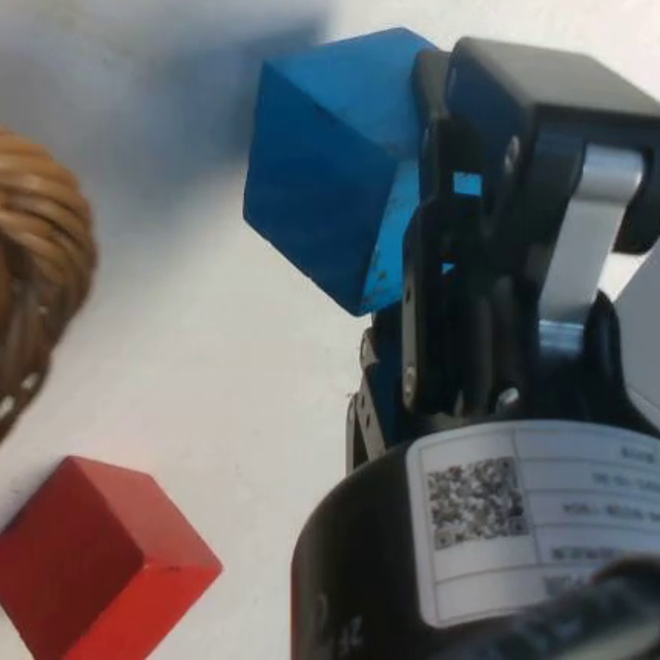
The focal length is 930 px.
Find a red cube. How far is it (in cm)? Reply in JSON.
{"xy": [100, 556], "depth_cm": 29.4}
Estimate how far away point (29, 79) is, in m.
0.21
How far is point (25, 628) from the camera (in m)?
0.30
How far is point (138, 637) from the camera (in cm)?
31.6
